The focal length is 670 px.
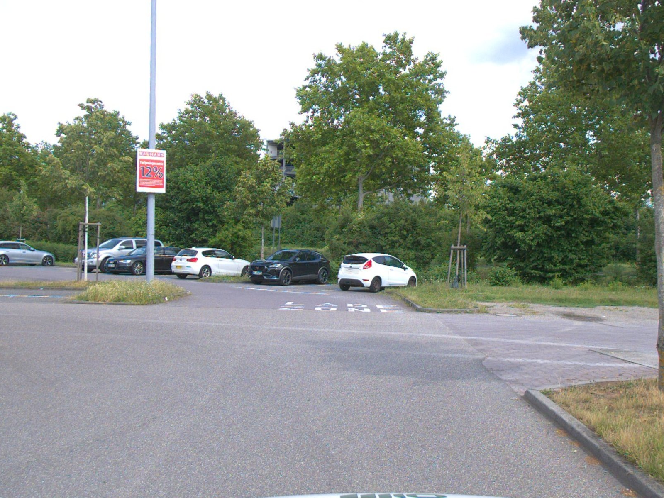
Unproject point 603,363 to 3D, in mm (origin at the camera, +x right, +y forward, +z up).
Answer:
(3493, 8499, -1405)

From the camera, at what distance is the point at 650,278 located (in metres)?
28.4

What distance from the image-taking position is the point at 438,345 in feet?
34.2

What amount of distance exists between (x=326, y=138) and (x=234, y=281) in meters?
19.1

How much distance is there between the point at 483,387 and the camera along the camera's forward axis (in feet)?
23.7

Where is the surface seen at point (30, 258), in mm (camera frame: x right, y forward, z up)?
(-18482, 41936, -572)

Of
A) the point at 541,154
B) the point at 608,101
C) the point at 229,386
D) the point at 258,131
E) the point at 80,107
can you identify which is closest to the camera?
the point at 608,101

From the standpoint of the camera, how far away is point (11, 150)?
228ft

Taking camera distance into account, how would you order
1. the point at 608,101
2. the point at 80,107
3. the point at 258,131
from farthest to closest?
the point at 258,131 → the point at 80,107 → the point at 608,101

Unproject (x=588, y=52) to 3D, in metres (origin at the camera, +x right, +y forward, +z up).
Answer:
(2.32, 5.97, 1.69)

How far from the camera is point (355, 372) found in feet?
26.5

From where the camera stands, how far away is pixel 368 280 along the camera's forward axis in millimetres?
25400

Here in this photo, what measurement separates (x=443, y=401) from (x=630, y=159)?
32.7m

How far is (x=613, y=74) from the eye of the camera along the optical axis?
640 cm

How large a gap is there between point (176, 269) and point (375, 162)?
1799cm

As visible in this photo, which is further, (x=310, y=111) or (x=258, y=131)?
(x=258, y=131)

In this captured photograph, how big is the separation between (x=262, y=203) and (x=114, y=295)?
624 inches

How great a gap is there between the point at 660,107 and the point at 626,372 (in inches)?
125

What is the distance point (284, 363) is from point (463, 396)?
8.82ft

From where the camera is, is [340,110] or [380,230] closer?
[380,230]

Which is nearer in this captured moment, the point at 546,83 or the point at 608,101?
the point at 608,101

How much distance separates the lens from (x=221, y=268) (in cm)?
3209

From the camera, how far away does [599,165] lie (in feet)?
114
